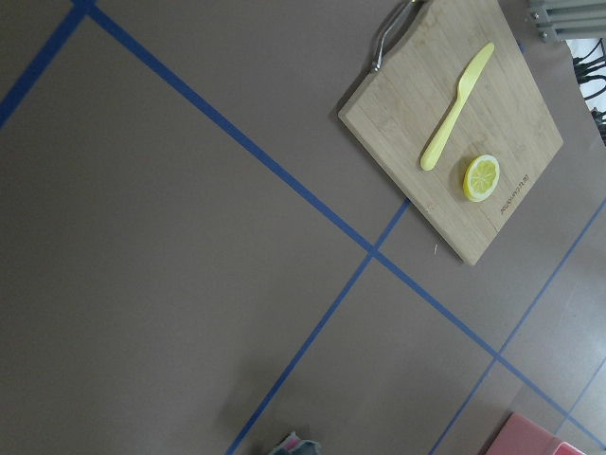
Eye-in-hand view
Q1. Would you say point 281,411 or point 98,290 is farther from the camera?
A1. Looks like point 281,411.

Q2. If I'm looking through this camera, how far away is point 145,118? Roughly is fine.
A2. Estimated at 390 mm.

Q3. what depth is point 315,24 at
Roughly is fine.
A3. I'd say 440 mm.

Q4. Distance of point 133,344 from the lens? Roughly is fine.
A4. Point 133,344 sits about 448 mm away.

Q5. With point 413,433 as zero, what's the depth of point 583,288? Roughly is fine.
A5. 133 mm farther.

